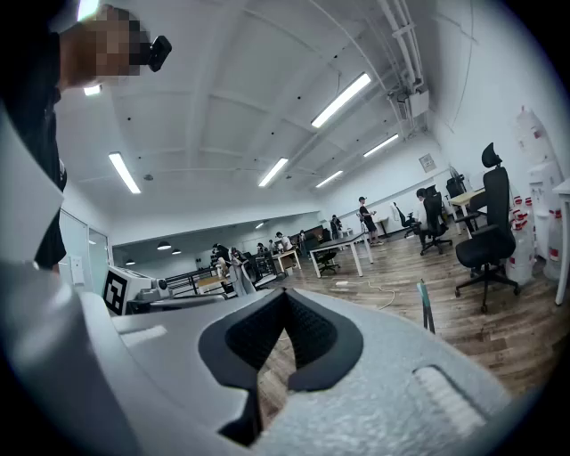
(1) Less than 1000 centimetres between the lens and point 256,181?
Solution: Yes
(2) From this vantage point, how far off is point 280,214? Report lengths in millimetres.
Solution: 5352 millimetres
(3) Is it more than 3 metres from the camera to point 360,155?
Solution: Yes
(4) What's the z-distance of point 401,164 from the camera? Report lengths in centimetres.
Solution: 380.7 centimetres
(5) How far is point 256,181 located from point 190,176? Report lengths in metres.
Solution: 2.222 metres
